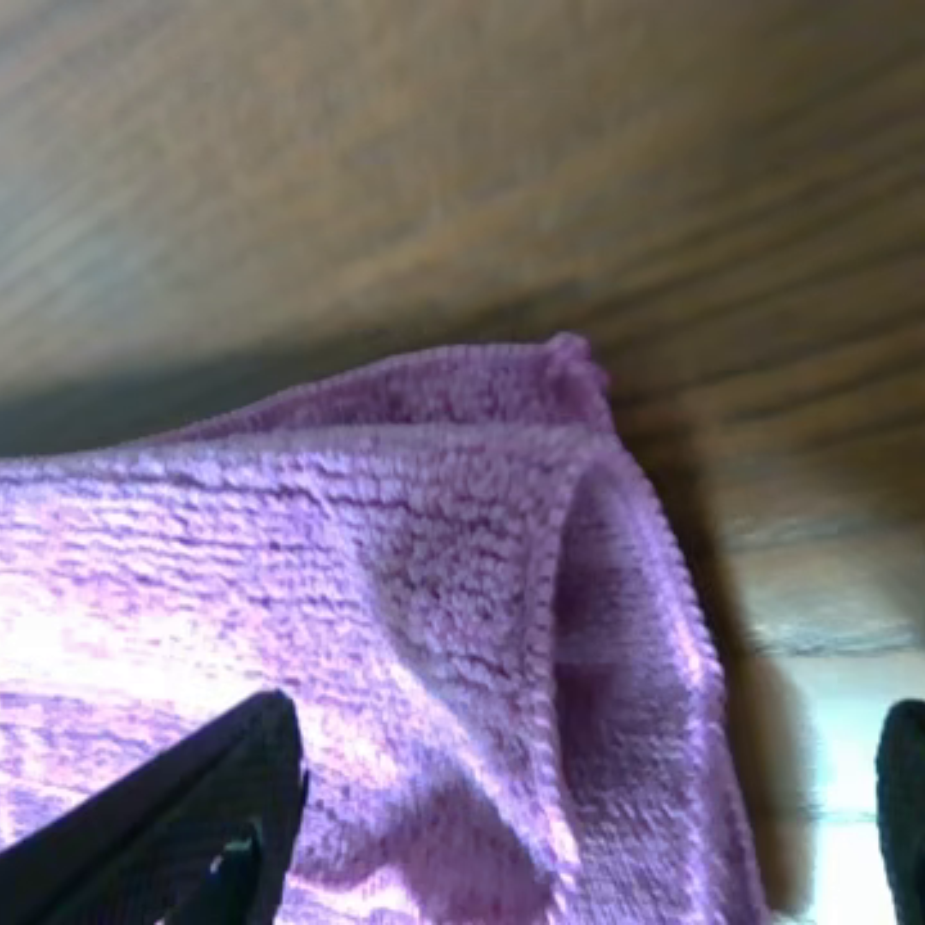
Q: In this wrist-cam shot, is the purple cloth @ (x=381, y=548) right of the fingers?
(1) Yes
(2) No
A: 2
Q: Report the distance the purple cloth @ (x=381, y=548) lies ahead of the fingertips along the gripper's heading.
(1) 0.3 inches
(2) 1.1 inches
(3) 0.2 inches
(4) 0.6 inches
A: 2
